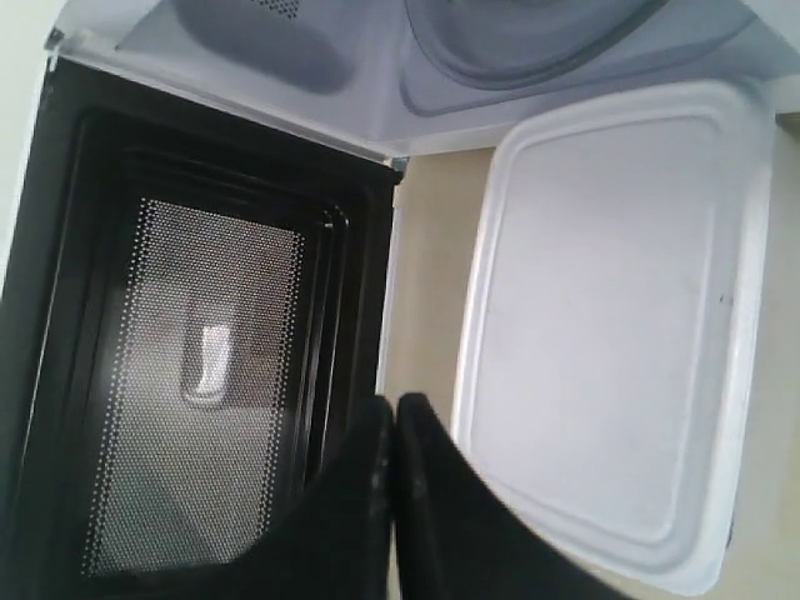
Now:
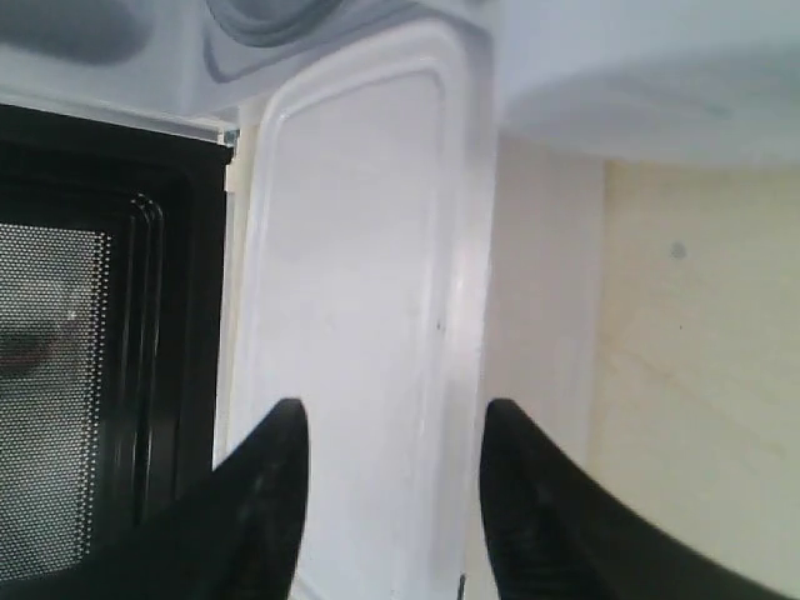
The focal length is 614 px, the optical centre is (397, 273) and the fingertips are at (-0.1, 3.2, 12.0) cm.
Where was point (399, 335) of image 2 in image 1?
[674, 310]
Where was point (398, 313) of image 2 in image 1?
[672, 293]
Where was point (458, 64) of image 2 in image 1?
[737, 113]
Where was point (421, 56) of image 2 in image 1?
[694, 105]
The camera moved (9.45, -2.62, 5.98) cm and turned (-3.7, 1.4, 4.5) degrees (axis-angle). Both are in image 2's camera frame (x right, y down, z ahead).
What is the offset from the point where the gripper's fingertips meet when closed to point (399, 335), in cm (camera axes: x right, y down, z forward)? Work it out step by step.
In image 1: (674, 310)
Lens distortion: small
Corrected for the turn = (674, 310) rotated by (3.7, -1.4, -4.5) degrees = (656, 249)
Shift in x = 656 - 399 = 257 px
Pixels from centre = 656 - 397 = 259 px
Depth = (focal length × move right - pixels from centre × move ahead) / shift = (614 × 9.45 - 259 × 5.98) / 257 = (5802.3 - 1548.82) / 257 = 4253.48 / 257 = 16.6 cm
Right of the camera = (x - centre x) × depth / focal length = (399 - 397) × 16.6 / 614 = 0.1 cm
Down from the camera = (y - centre y) × depth / focal length = (335 - 273) × 16.6 / 614 = 1.7 cm
Offset = (right, down, depth) - fingertips = (0.1, 1.7, 16.6) - (-0.1, 3.2, 12.0) = (0.2, -1.5, 4.6) cm
Between the fingers? no
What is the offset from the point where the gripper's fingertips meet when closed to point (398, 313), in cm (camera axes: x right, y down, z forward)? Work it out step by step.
In image 1: (672, 293)
Lens distortion: small
Corrected for the turn = (672, 293) rotated by (3.7, -1.4, -4.5) degrees = (654, 233)
Shift in x = 654 - 398 = 256 px
Pixels from centre = 654 - 397 = 257 px
Depth = (focal length × move right - pixels from centre × move ahead) / shift = (614 × 9.45 - 257 × 5.98) / 256 = (5802.3 - 1536.86) / 256 = 4265.44 / 256 = 16.7 cm
Right of the camera = (x - centre x) × depth / focal length = (398 - 397) × 16.7 / 614 = 0.0 cm
Down from the camera = (y - centre y) × depth / focal length = (313 - 273) × 16.7 / 614 = 1.1 cm
Offset = (right, down, depth) - fingertips = (0.0, 1.1, 16.7) - (-0.1, 3.2, 12.0) = (0.1, -2.1, 4.7) cm
Between the fingers? no
